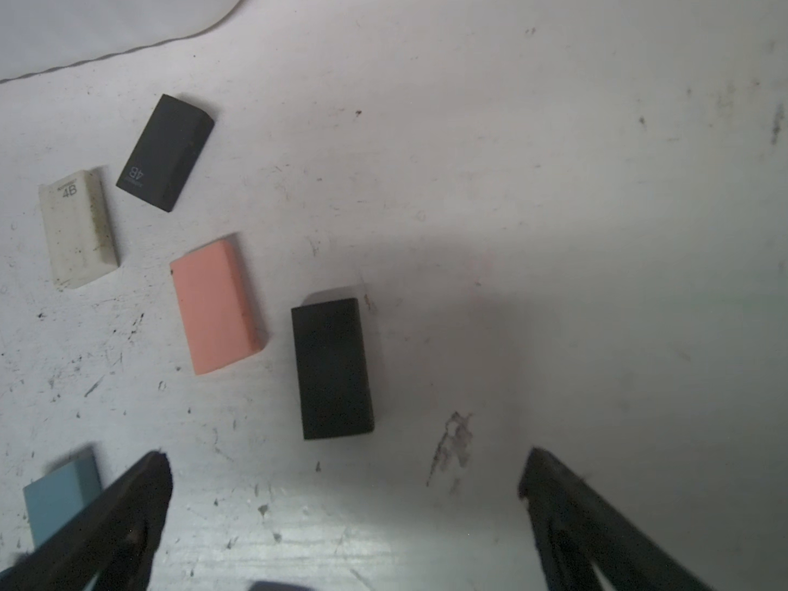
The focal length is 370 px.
To widen the gap between the blue eraser located at <62, 492> and the black eraser located at <326, 325>, which way in the picture should the blue eraser located at <62, 492> be slid, right or left?
Answer:
left
Which horizontal direction in the camera image points from the black eraser located at <326, 325> toward the blue eraser located at <62, 492>: right or left?
Answer:
left
